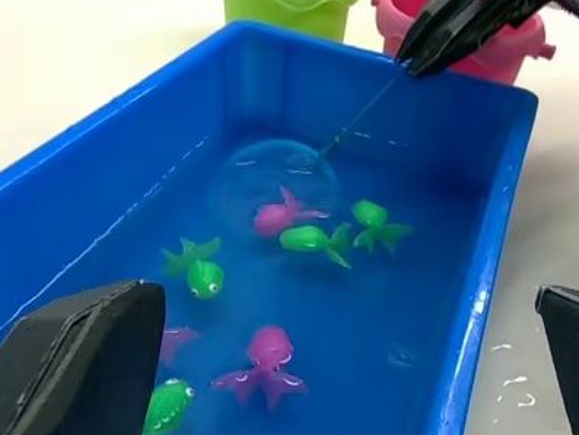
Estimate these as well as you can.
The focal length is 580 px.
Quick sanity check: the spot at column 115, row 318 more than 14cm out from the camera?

No

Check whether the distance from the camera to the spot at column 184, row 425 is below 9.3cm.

No

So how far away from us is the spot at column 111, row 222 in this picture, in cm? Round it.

28cm

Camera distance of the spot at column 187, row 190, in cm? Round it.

33cm

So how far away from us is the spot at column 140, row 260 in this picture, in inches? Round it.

11in

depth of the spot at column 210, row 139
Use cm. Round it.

36cm

